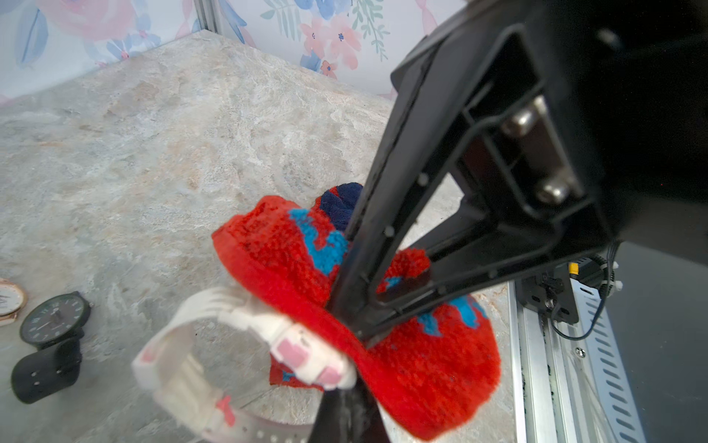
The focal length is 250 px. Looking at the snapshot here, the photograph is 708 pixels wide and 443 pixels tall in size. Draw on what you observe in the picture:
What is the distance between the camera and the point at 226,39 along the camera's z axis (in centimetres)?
55.2

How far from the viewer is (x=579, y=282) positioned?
0.342 m

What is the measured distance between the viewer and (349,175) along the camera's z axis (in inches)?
14.90

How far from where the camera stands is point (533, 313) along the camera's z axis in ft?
0.986

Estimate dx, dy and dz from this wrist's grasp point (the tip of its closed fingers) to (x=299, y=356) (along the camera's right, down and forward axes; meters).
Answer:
(-0.014, -0.017, -0.028)

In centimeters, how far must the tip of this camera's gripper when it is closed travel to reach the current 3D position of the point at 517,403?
24.6

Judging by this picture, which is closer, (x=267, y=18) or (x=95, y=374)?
(x=95, y=374)

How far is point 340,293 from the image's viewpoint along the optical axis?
0.236 feet

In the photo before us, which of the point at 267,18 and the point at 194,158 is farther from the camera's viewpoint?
the point at 267,18

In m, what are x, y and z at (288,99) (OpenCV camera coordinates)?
(-0.113, -0.222, 0.465)

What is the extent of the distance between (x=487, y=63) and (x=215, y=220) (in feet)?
1.009

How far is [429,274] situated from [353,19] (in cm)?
59.5

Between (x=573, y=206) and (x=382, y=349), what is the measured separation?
0.205 feet

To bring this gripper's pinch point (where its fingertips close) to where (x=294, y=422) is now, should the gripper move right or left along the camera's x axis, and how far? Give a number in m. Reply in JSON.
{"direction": "left", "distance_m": 0.045}

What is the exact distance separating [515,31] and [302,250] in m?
0.068

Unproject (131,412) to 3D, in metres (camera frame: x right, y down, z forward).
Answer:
(-0.165, 0.133, 0.187)

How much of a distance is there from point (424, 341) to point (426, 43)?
8.7cm

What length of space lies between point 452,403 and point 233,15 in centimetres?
77.3

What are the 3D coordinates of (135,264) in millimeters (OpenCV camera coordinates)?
(-216, 36, 250)

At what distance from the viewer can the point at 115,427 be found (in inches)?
7.15

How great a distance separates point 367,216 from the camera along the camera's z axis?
70mm

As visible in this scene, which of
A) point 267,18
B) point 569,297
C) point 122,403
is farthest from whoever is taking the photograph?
point 267,18

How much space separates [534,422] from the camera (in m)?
0.234

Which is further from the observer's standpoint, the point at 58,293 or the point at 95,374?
the point at 58,293

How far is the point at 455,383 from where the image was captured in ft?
0.242

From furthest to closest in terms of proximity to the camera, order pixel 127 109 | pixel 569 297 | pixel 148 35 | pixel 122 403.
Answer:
pixel 148 35 → pixel 127 109 → pixel 569 297 → pixel 122 403

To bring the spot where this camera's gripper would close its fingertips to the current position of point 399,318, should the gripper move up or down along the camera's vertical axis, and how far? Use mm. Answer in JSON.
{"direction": "up", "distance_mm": 24}
